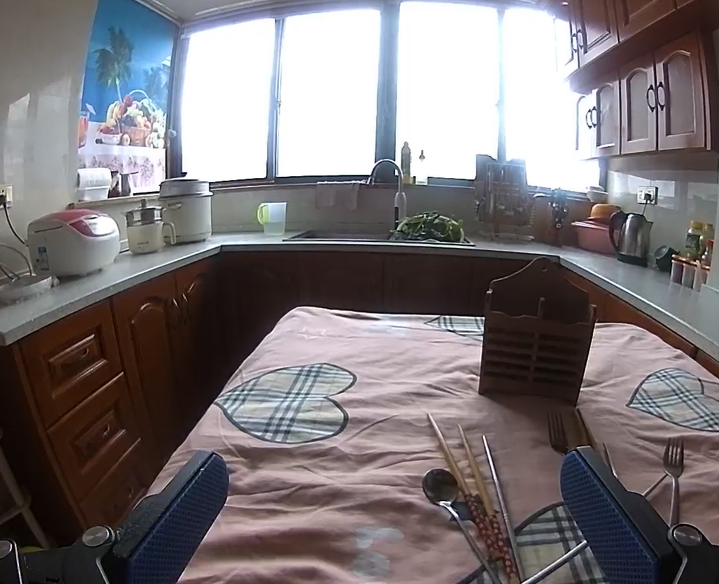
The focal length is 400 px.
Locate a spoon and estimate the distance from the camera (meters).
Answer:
(444, 487), 0.327 meters

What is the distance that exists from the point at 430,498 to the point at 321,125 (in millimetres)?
2276

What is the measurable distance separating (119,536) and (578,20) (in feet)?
7.109

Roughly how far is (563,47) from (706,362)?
1811mm

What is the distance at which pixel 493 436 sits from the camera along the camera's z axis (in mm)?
410

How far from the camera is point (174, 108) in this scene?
2.233 metres

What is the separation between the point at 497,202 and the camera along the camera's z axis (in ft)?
5.998

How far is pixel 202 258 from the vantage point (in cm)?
152.5

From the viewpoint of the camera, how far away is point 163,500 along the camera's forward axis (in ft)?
0.246

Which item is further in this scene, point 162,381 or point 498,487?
point 162,381

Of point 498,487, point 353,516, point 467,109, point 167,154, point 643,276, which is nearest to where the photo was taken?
point 353,516

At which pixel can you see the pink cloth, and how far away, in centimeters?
[294, 559], 25.0 centimeters

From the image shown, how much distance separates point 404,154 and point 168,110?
1.540 metres

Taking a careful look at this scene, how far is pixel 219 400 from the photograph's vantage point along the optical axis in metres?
0.499

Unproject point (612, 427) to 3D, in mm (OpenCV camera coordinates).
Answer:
(314, 163, 409)

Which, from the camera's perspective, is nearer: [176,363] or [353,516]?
[353,516]

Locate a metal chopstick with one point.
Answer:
(505, 518)

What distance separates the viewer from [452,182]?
7.001ft

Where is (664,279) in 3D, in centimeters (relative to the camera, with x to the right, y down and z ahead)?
(106.3, -7.4, 112.3)

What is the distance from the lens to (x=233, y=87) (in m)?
2.236
